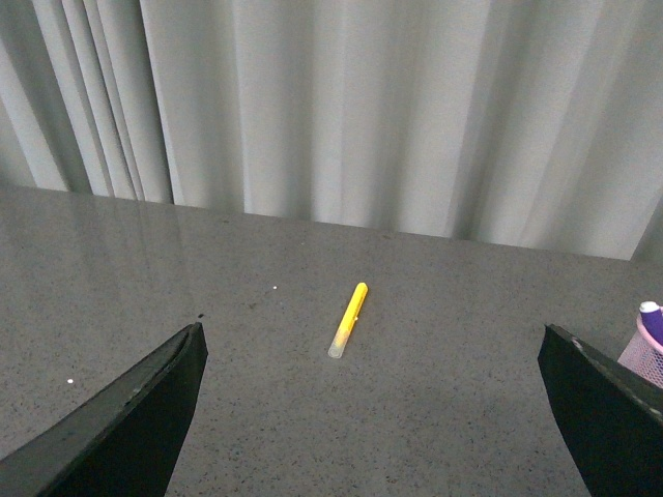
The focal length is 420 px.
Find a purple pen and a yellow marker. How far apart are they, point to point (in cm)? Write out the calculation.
Purple pen: at (650, 311), depth ≈ 37.5 cm
Yellow marker: at (350, 315), depth ≈ 50.2 cm
Difference across the image ≈ 26.9 cm
Depth difference = 50.2 - 37.5 = 12.7 cm
Total distance = √(difference across the image² + depth difference²) = √(26.9² + 12.7²) = 29.7 cm
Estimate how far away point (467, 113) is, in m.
0.58
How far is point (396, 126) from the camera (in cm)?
63.0
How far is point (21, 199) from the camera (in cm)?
75.7
